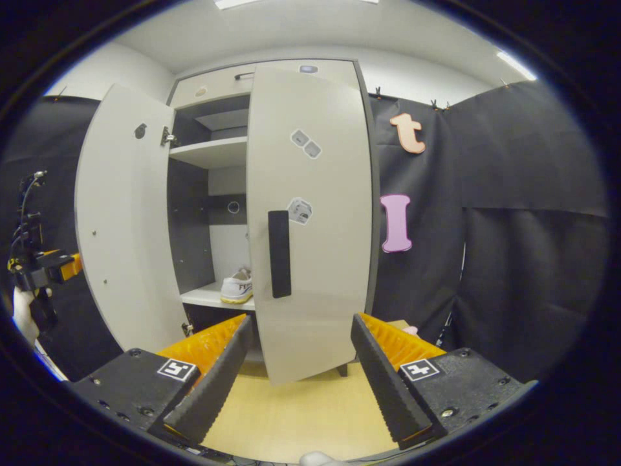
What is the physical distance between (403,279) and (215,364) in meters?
1.151

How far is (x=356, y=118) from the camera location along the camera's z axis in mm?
386

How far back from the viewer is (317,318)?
0.406 metres

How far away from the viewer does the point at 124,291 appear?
0.254m

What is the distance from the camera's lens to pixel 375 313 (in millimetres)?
1076

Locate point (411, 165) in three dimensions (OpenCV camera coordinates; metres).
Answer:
(0.554, -0.416, 0.975)

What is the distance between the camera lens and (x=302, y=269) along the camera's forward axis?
37.8 centimetres

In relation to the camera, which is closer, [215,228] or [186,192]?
[186,192]

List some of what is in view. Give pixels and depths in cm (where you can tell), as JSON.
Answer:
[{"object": "white shoe", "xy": [238, 288], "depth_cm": 47.9}, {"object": "grey shoe cabinet", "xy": [218, 84]}, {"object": "small pink toy", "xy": [410, 330]}]

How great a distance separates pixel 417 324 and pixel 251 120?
4.695ft

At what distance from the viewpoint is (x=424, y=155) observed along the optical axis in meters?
0.959

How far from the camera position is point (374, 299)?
1.066m

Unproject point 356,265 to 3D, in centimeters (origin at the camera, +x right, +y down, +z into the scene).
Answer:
(9.8, 7.7, 43.0)

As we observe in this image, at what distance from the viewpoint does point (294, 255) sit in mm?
368

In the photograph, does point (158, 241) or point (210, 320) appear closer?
point (158, 241)

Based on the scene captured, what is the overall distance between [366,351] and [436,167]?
120.7 cm

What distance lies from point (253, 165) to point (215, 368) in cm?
31.9

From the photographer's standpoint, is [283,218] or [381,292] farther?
[381,292]
